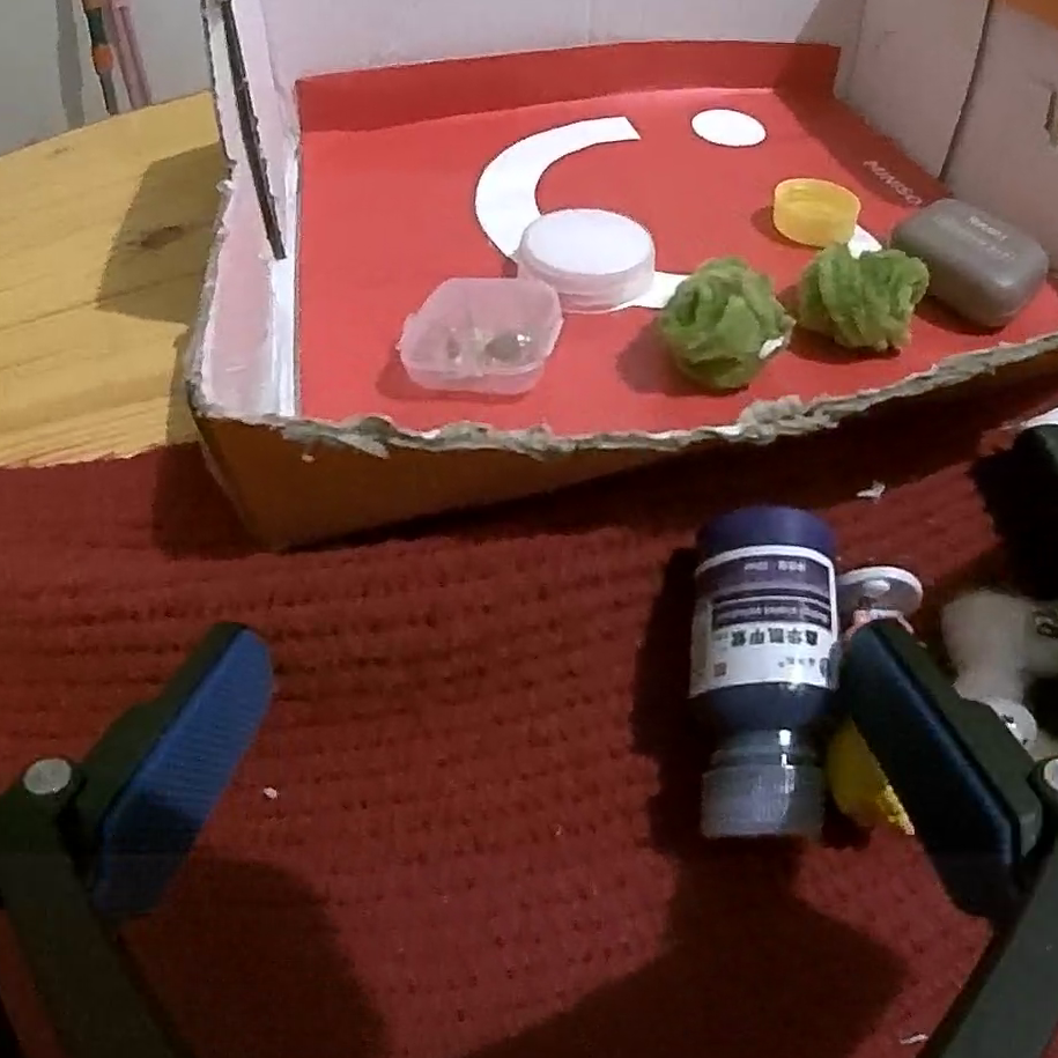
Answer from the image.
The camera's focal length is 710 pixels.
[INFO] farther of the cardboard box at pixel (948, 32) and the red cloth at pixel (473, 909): cardboard box
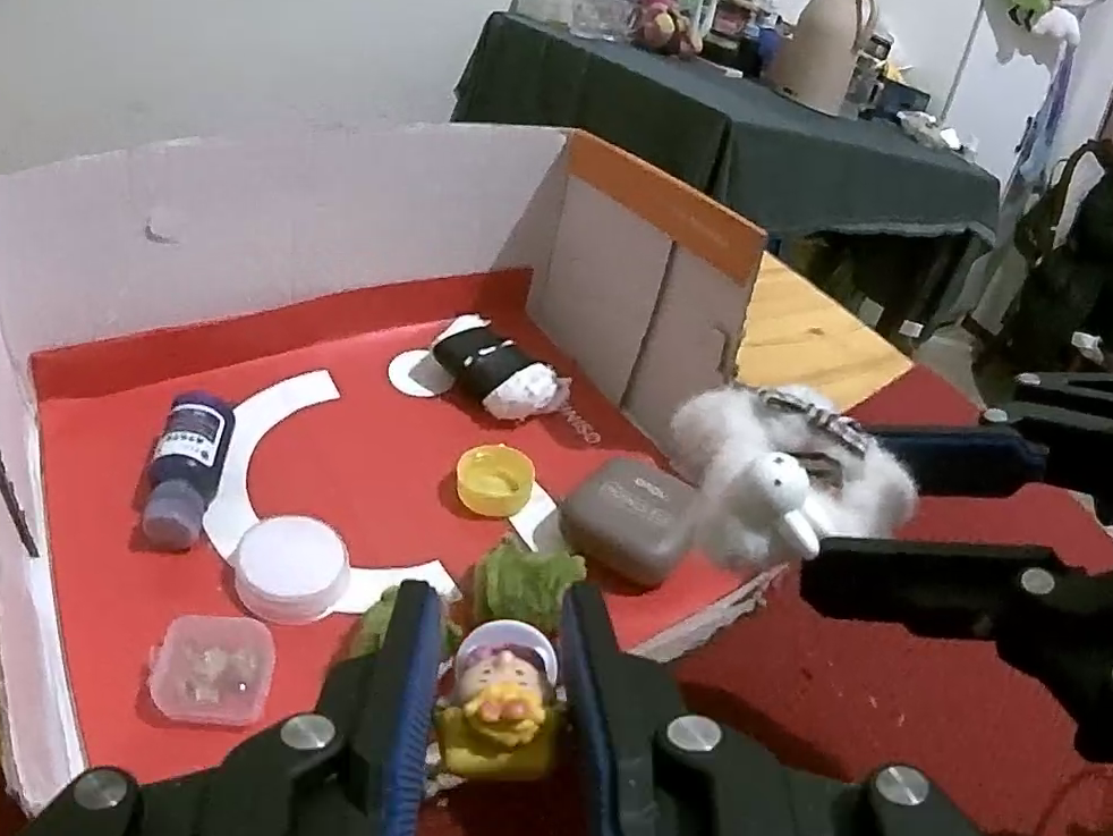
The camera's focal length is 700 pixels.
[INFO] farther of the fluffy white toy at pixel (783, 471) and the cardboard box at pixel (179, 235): cardboard box
